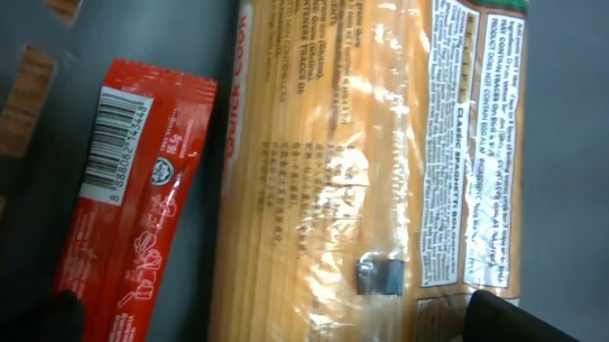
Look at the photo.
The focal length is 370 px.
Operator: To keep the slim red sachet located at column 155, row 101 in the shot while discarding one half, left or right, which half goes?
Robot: Right
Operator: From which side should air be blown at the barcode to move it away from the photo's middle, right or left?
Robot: Right
